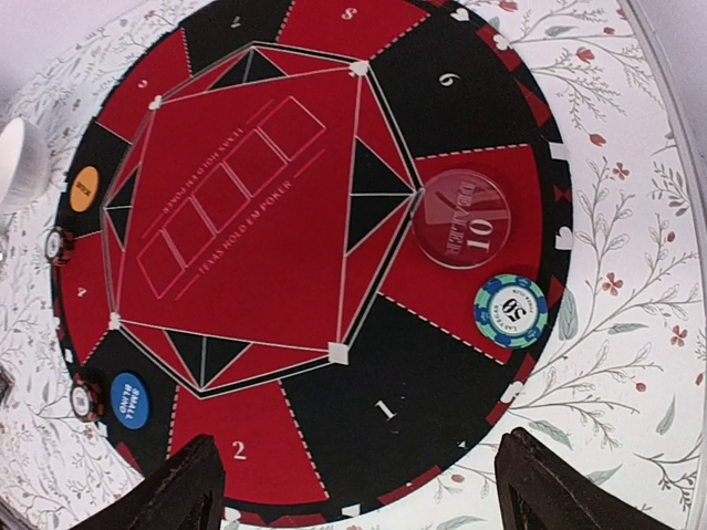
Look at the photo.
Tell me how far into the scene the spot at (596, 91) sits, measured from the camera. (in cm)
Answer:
The depth is 20.9 centimeters.
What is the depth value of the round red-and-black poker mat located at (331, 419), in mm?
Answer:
About 224 millimeters from the camera.
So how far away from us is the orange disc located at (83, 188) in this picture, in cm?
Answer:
Estimated at 31.6 centimeters.
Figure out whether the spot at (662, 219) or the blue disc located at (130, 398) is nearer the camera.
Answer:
the spot at (662, 219)
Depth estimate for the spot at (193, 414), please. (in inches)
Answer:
That's 9.8 inches.
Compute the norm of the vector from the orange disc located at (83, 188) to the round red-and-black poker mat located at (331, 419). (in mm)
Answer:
About 331 millimeters, straight-line.
